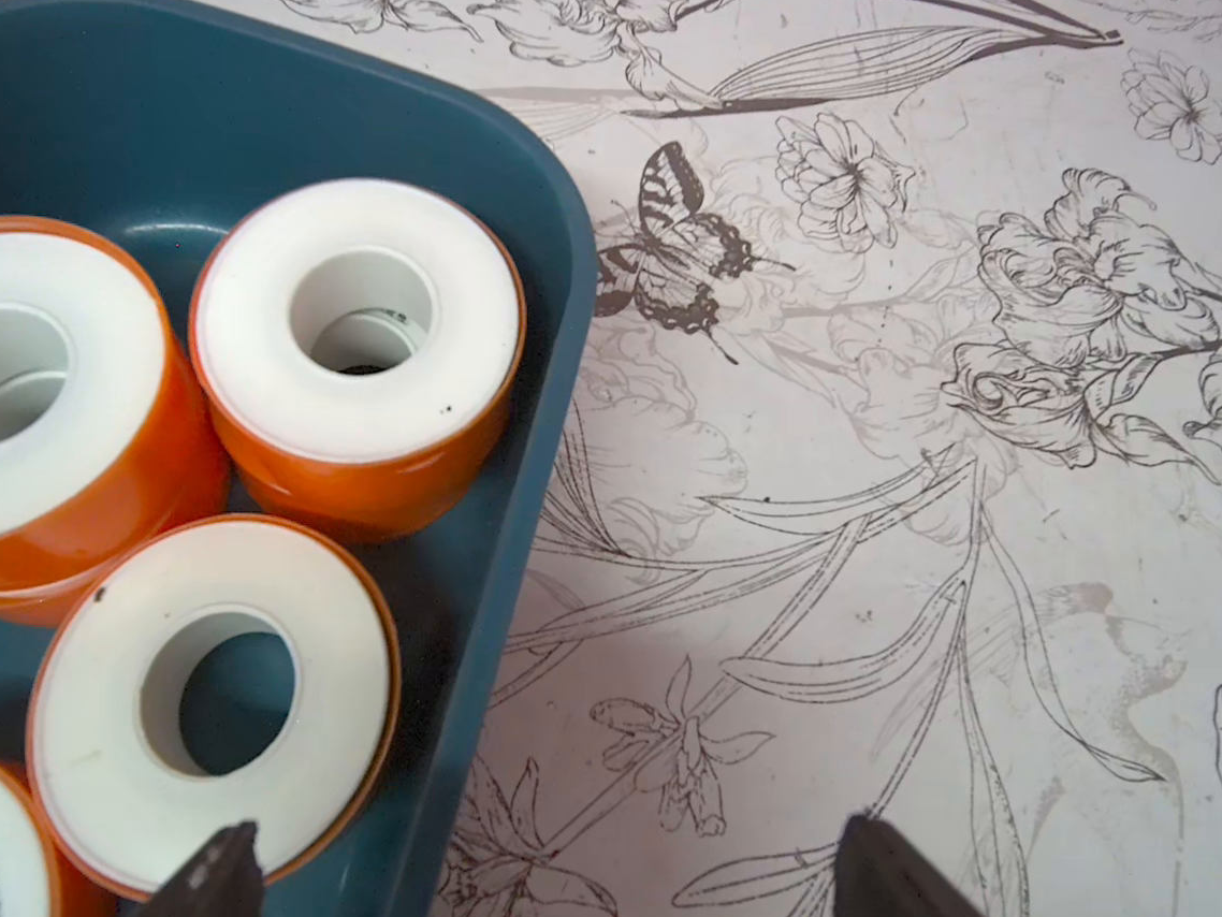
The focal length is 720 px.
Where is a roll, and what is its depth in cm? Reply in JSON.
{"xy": [359, 309], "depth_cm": 17.6}
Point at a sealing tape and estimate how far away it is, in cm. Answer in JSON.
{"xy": [244, 572], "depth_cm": 15.8}
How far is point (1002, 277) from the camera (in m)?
0.266
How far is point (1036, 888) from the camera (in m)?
0.182
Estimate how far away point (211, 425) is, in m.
0.168
